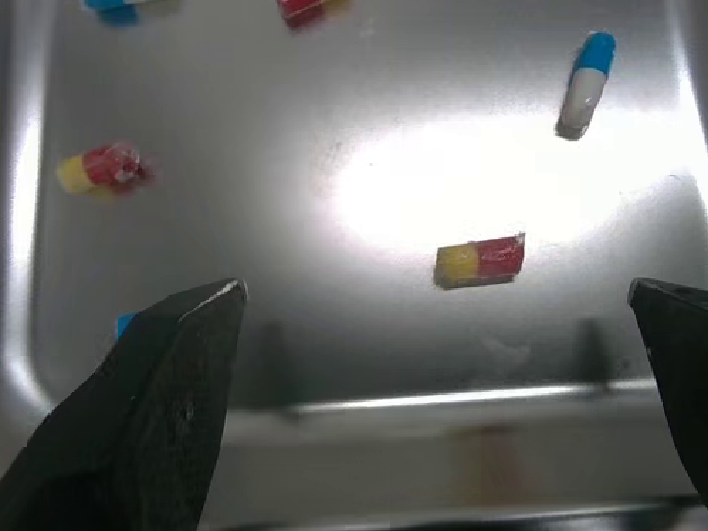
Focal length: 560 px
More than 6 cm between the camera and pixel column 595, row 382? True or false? true
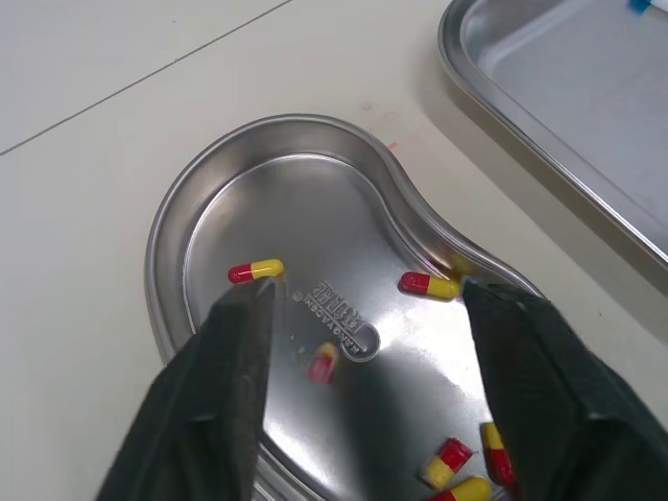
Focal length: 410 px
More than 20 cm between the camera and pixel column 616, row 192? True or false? false
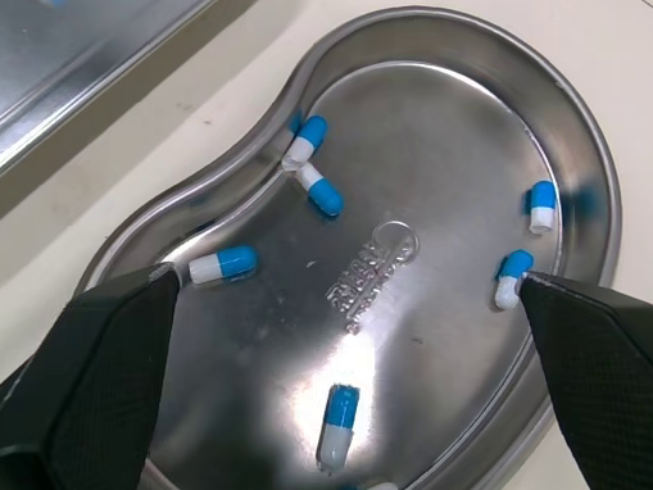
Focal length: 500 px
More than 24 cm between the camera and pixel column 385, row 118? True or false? false
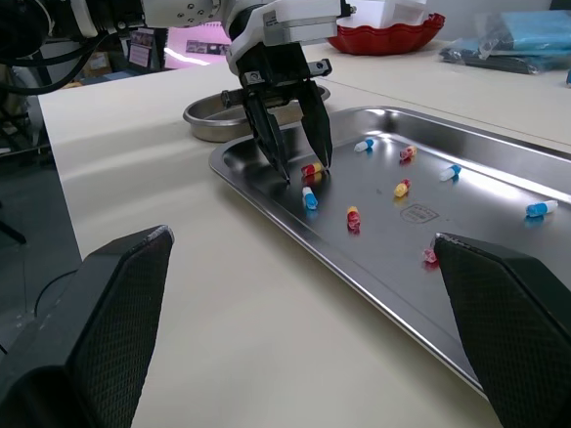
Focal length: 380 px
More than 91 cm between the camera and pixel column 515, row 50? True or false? false
